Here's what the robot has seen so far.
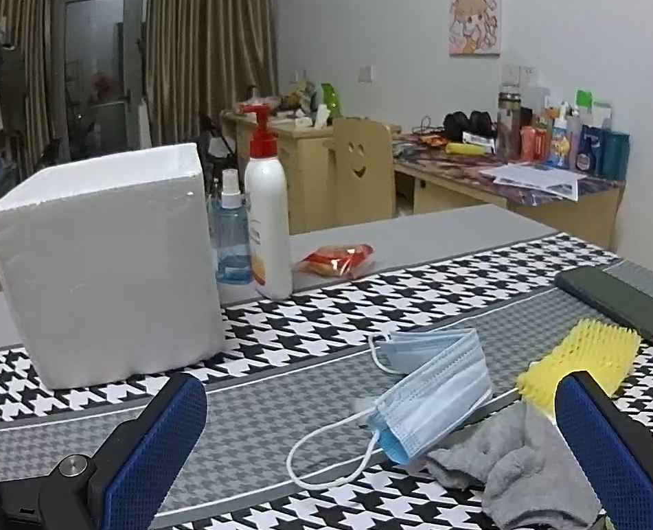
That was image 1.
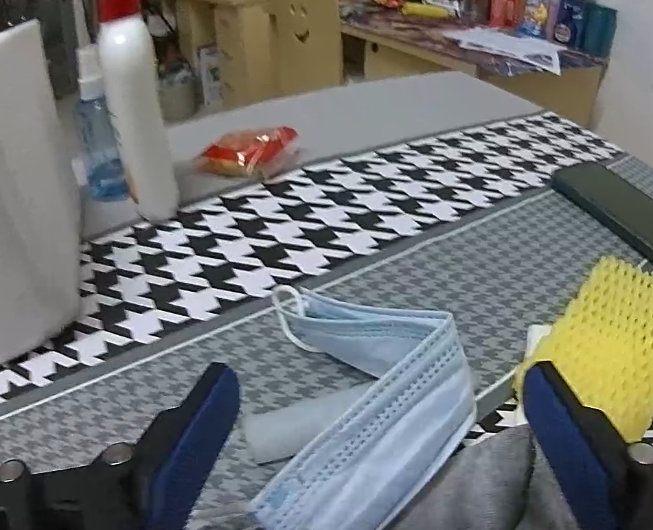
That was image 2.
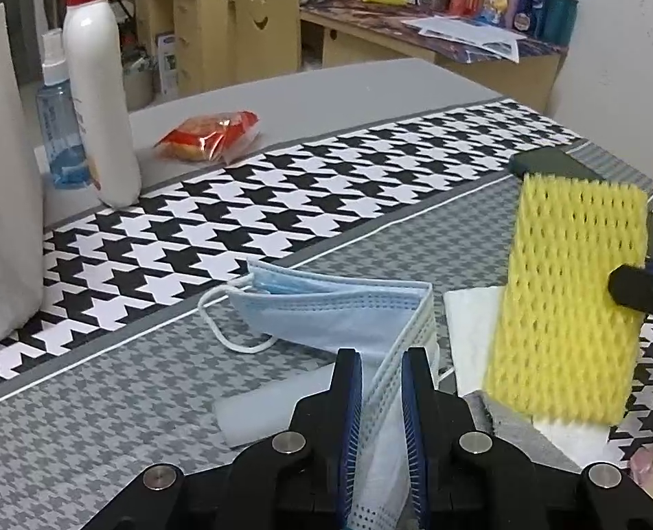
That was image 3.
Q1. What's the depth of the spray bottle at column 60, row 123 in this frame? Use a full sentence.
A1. The spray bottle at column 60, row 123 has a depth from the camera of 27 centimetres.

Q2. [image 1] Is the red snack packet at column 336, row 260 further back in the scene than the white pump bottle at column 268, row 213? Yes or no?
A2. Yes

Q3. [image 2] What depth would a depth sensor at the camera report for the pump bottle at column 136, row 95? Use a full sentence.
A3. The distance between the lens and the pump bottle at column 136, row 95 is 23 centimetres.

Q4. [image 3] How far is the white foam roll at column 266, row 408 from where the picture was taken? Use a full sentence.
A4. Measured from the camera, the white foam roll at column 266, row 408 is 17 centimetres away.

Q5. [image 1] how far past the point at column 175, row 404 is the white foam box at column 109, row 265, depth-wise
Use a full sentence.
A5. The camera's distance to the white foam box at column 109, row 265 is greater than its distance to the point at column 175, row 404 by 18 centimetres.

